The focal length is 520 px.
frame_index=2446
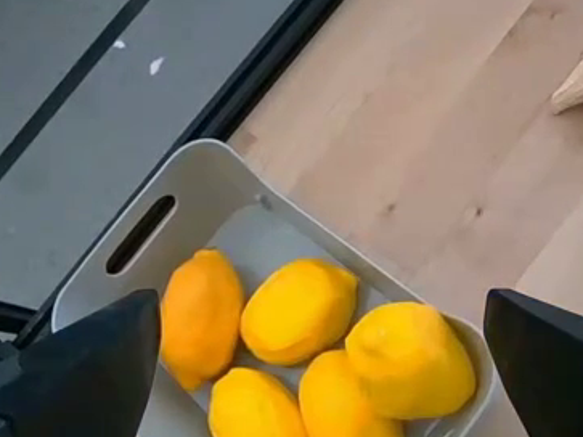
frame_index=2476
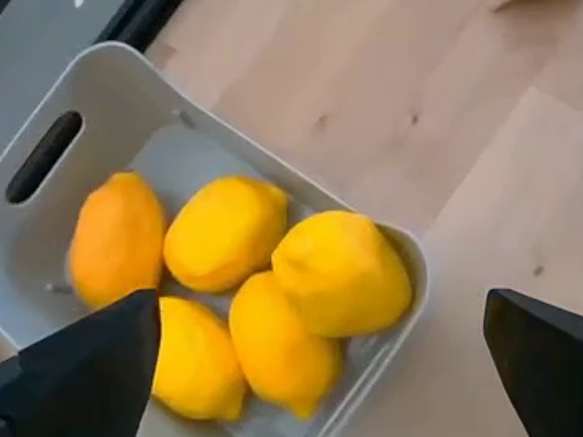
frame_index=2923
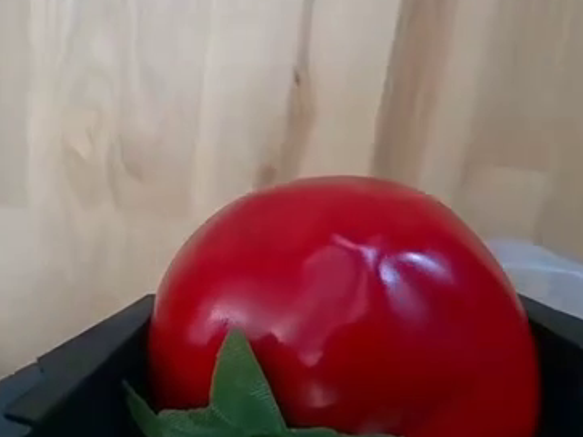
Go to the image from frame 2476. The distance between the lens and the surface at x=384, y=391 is 27 cm.
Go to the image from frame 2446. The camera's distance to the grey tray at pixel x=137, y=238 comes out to 30 cm.
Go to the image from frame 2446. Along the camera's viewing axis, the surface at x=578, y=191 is 30 cm out.
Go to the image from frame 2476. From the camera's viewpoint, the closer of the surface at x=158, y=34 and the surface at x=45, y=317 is the surface at x=45, y=317.
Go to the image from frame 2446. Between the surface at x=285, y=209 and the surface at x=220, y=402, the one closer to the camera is the surface at x=220, y=402.
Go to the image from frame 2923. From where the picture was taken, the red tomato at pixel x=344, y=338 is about 7 cm away.
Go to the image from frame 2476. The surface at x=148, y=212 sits 26 cm from the camera.
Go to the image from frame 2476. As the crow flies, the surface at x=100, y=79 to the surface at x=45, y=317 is 12 cm.
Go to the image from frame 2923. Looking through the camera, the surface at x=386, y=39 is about 26 cm away.
